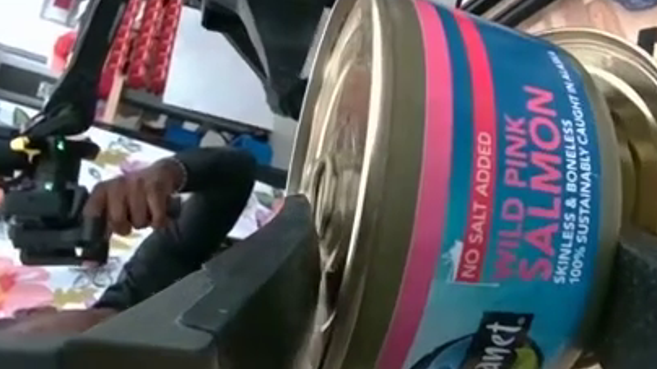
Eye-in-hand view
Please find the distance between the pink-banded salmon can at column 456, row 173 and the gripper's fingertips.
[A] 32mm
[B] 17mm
A

